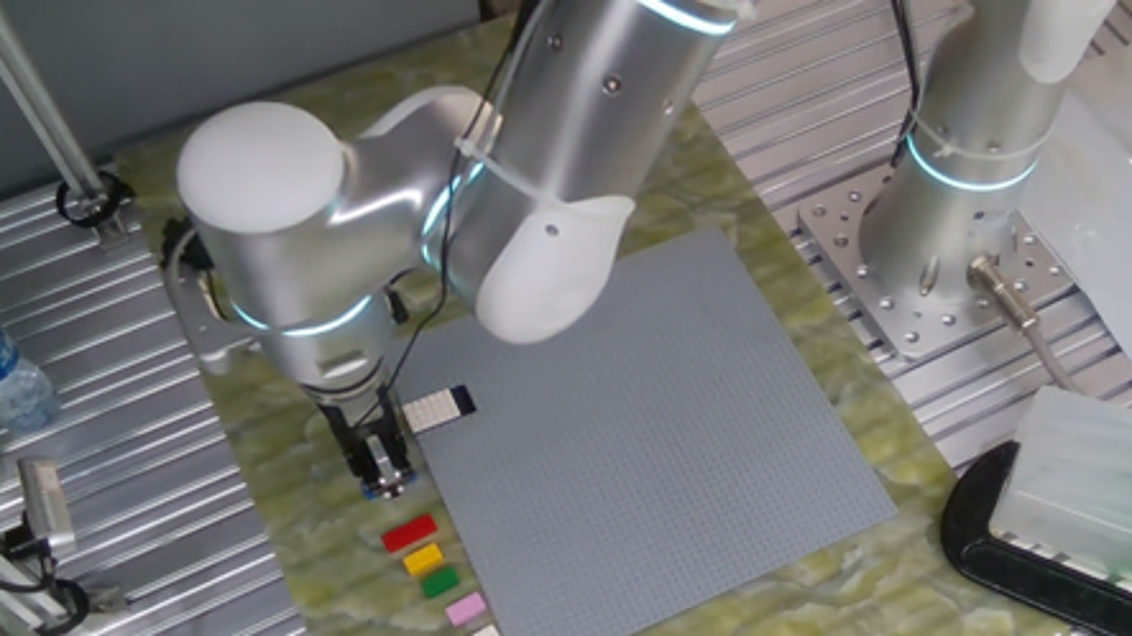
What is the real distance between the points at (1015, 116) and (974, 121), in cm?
3.4
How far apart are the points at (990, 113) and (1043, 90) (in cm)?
4.6
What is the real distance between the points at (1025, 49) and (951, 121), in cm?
10.8
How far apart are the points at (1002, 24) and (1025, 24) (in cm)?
2.4
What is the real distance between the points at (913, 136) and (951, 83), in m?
0.089
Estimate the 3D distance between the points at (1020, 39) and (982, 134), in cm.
11.0
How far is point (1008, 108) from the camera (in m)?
0.992
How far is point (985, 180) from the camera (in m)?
1.070
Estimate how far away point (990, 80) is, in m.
0.973
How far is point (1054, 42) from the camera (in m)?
0.914
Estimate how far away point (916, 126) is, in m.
1.076
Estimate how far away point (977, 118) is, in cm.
100.9
